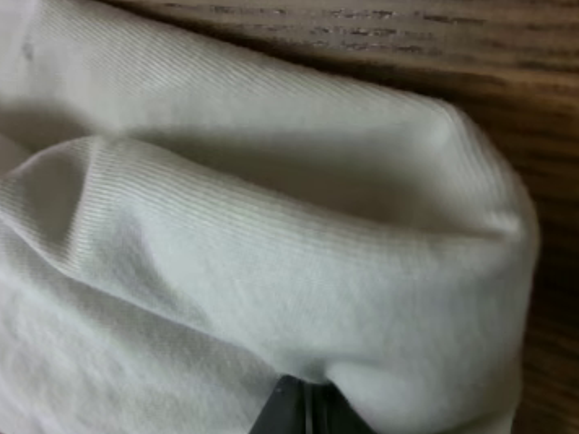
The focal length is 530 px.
How far off is the spot at pixel (x=448, y=363) from the spot at pixel (x=67, y=270), in cm? Number only.
Answer:
7.4
How far off is the spot at pixel (x=480, y=213) from the spot at pixel (x=182, y=329), in cm? Number only.
Answer:
6.2
How far off is the spot at pixel (x=330, y=101) from the spot at pixel (x=474, y=366), in cm? Number only.
Answer:
4.2
What's the distance to the spot at pixel (x=67, y=270) from the camera position, in cm? Number only.
Answer:
10.5
The spot at pixel (x=182, y=329) vs the spot at pixel (x=448, y=363), which is nearer the lens?
Answer:
spot at pixel (x=448, y=363)
